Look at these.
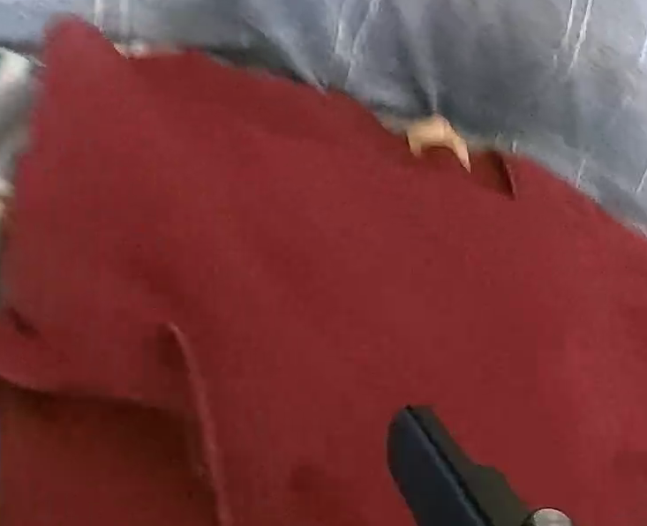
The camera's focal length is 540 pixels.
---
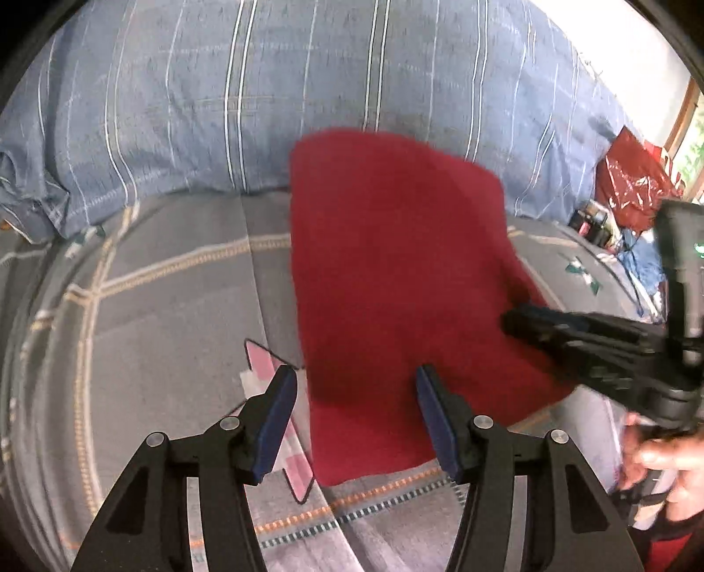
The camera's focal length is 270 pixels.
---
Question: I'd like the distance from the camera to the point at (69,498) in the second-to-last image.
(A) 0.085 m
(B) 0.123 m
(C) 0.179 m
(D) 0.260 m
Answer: B

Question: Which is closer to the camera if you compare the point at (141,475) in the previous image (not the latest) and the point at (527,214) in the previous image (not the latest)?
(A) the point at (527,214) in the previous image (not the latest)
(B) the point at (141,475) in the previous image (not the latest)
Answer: B

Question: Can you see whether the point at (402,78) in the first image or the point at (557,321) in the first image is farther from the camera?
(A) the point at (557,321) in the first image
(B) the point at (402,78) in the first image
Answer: B

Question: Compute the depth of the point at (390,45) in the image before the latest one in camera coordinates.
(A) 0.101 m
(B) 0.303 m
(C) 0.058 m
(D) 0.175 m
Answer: B

